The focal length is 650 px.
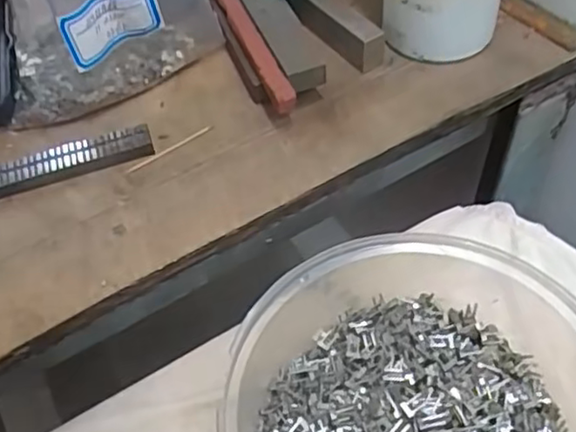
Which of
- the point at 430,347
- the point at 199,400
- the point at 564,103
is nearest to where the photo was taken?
the point at 430,347

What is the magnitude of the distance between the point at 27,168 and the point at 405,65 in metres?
0.238

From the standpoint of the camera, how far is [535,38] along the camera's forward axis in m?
0.419

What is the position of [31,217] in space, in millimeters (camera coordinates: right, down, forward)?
(-143, 1, 357)

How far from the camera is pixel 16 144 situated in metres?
0.399

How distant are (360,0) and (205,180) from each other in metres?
0.175

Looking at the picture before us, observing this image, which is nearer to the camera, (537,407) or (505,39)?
(537,407)

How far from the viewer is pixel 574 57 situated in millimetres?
407

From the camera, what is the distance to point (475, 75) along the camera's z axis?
40.2cm

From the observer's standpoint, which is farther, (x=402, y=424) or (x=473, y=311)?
(x=473, y=311)

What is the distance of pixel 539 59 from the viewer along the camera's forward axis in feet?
1.333

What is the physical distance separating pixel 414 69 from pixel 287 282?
0.204m

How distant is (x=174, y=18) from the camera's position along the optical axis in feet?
1.448

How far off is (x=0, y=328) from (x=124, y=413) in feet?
0.240

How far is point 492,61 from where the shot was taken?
40.8cm

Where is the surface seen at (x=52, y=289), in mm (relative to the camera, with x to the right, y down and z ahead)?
(-118, 37, 325)

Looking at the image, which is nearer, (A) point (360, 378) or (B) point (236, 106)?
(A) point (360, 378)

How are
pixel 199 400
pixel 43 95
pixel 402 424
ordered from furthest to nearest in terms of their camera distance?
pixel 43 95
pixel 199 400
pixel 402 424

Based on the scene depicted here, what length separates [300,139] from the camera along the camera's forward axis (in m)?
0.381

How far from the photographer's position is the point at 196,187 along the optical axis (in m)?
0.365

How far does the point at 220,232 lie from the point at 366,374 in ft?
0.374

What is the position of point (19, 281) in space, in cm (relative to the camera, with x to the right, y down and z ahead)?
(-13.7, 3.4, 32.9)

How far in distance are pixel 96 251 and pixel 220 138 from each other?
0.099 meters
